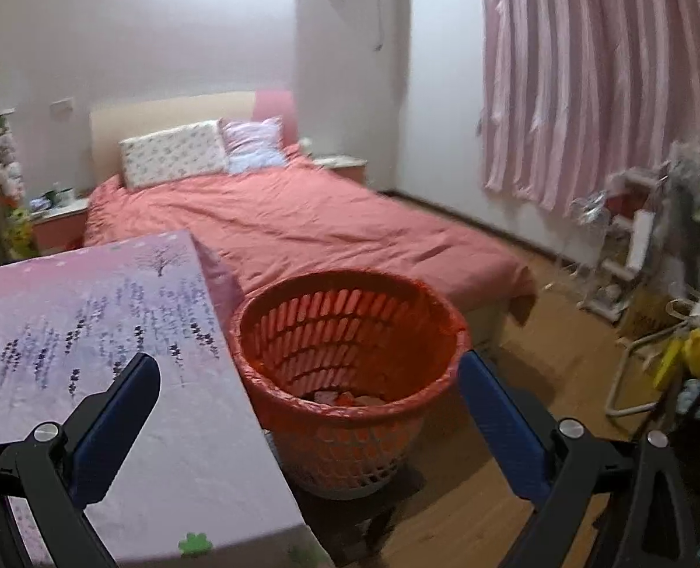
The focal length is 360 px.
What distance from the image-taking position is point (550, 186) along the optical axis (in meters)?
1.984

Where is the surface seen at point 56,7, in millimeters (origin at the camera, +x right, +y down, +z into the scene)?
(-1825, -1743, 1169)

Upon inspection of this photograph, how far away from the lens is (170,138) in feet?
6.252

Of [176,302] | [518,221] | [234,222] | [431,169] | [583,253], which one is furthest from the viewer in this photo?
[431,169]

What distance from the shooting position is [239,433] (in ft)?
0.831

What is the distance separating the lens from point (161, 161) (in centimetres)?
187.3

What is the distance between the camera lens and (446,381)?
32.7cm

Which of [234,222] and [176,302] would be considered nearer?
[176,302]

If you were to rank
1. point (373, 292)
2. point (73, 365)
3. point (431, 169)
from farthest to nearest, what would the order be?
point (431, 169), point (373, 292), point (73, 365)

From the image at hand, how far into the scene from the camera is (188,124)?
79.56 inches

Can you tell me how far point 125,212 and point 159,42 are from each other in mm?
1286

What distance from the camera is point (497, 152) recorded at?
7.475 ft

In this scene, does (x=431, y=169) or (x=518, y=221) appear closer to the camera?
(x=518, y=221)

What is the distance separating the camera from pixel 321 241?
125.1cm

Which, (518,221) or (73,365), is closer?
(73,365)

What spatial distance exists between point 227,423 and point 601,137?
2235mm

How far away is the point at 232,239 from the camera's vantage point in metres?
1.248

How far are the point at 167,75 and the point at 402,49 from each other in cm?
201.3

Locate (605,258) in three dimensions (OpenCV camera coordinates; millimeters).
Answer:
(1379, -100, 1573)

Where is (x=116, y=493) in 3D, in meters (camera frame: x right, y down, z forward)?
(-0.157, 0.154, 0.182)

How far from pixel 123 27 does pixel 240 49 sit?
86.1 cm

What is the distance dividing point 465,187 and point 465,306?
196.8cm

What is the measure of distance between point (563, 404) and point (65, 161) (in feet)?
9.741
